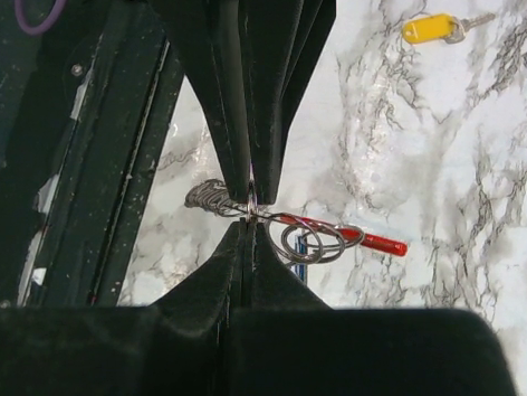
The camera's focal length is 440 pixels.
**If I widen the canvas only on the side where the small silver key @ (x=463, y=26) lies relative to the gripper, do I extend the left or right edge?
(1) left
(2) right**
(2)

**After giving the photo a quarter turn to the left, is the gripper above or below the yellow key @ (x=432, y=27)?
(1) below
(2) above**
(1)

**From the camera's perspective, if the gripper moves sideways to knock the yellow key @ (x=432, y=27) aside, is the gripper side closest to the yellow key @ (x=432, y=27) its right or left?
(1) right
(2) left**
(1)

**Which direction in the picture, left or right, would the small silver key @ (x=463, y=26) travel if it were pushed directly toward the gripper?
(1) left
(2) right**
(1)

